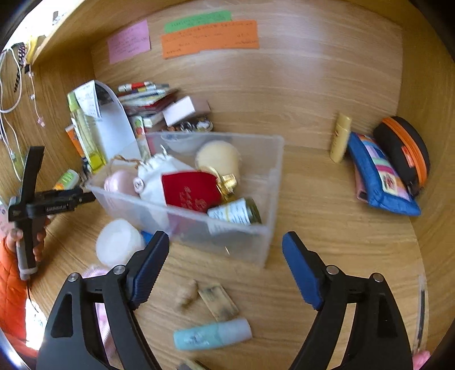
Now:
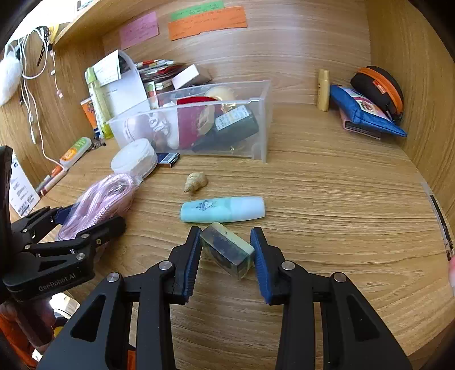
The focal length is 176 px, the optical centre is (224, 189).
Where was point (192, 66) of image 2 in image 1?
[187, 99]
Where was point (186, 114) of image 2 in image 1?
[173, 217]
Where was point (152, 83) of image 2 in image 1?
[140, 118]
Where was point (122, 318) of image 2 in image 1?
on the gripper
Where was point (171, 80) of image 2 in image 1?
[162, 114]
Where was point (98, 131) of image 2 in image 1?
[86, 161]
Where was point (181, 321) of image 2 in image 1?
out of view
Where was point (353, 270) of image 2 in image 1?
out of view
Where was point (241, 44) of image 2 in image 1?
[250, 71]
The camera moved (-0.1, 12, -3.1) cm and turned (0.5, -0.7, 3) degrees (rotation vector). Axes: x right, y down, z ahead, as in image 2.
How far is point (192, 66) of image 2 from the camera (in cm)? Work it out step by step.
In image 1: (187, 99)
Lens distortion: too large to triangulate
Estimated depth ≈ 32.5 cm
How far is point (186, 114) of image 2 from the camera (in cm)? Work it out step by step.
In image 1: (173, 217)
Lens distortion: too large to triangulate
Estimated depth ≈ 19.2 cm
